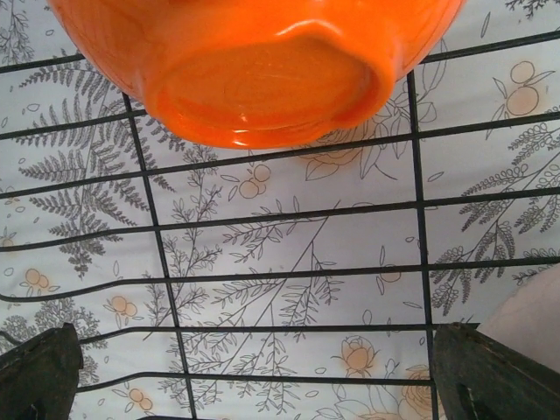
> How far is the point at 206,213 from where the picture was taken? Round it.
Approx. 19 centimeters.
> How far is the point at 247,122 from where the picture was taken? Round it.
Approx. 10 centimeters.
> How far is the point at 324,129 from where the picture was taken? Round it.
Approx. 11 centimeters.
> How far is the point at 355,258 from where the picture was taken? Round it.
Approx. 18 centimeters.
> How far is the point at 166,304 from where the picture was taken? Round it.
Approx. 21 centimeters.
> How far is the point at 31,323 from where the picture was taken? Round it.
Approx. 23 centimeters.
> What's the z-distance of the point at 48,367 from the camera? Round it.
Approx. 8 centimeters.
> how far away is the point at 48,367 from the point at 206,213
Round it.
Approx. 12 centimeters.
